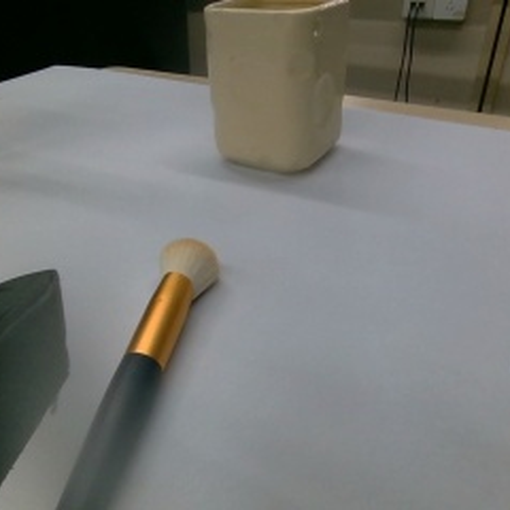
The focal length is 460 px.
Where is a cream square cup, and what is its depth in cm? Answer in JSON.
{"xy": [277, 39], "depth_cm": 28.0}
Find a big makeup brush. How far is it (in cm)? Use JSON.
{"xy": [190, 268], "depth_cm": 21.5}
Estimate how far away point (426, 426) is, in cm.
16.5
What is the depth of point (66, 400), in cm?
18.2
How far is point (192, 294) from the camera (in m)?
0.211
